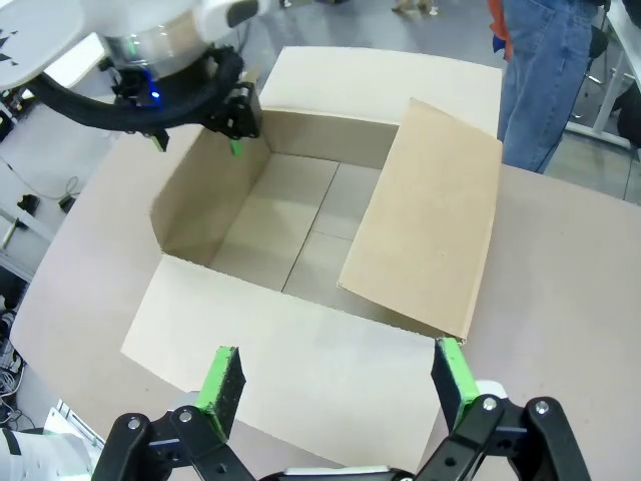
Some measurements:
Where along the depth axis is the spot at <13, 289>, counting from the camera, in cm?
138.6
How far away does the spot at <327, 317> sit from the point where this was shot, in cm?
33.5
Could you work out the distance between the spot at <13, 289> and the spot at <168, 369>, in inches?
70.0
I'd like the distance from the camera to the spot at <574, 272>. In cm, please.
39.2
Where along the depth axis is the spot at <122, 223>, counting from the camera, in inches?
23.1
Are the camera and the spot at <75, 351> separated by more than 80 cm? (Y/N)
N
